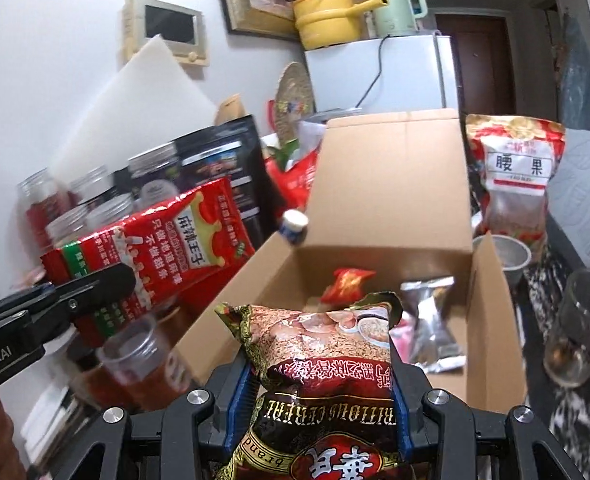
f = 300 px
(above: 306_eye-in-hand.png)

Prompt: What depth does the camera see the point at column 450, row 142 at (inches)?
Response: 14.9 inches

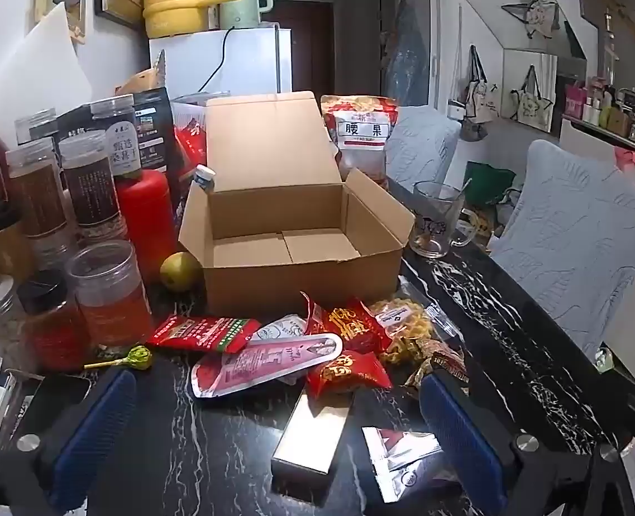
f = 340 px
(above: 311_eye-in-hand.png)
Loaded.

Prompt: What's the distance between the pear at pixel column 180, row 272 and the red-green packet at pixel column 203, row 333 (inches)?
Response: 4.7 inches

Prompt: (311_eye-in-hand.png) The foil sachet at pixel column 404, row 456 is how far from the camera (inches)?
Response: 8.3 inches

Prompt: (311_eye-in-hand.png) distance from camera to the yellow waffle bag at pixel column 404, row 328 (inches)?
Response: 14.2 inches

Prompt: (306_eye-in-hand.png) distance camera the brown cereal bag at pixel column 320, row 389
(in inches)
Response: 2.7 inches

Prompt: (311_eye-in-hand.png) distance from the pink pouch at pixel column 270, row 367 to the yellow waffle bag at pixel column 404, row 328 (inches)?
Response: 6.1 inches

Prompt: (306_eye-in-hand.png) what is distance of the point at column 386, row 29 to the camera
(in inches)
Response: 30.9 inches

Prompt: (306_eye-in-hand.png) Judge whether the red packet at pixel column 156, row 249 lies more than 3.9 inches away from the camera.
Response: Yes

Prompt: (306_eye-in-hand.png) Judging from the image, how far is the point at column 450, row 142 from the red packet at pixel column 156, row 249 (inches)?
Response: 16.0 inches

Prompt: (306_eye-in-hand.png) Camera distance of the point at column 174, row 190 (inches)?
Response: 12.1 inches

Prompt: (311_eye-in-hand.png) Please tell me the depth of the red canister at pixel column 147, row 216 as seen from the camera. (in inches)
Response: 16.2 inches

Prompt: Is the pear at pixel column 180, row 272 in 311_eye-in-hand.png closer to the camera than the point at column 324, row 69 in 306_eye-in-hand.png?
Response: Yes

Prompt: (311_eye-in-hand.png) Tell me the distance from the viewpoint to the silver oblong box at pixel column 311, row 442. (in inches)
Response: 9.2 inches

